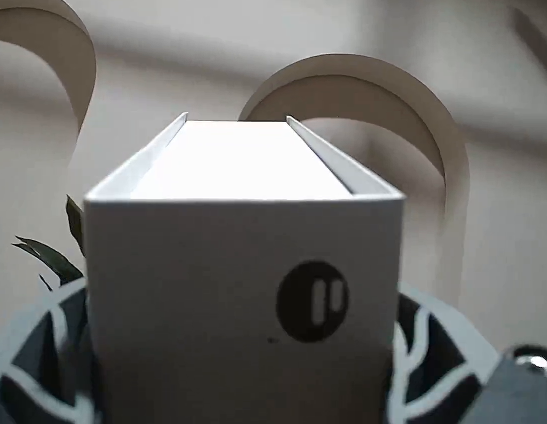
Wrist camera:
Camera-to-point at [199, 35] range (metres)? Roughly is fine. 1.6 m
Camera-to-point at [523, 299] range (metres)? Roughly is fine. 1.6 m
Camera-to-point at [542, 112] range (metres)? Roughly is fine. 1.7 m
Camera-to-point at [133, 74] range (metres)? Roughly is fine. 1.6 m
Camera-to-point at [270, 23] range (metres)? Roughly is fine. 1.6 m
Camera-to-point at [544, 315] range (metres)? Roughly is fine. 1.6 m
Depth to the point at [77, 158], please. Use metres. Roughly is fine. 1.5 m
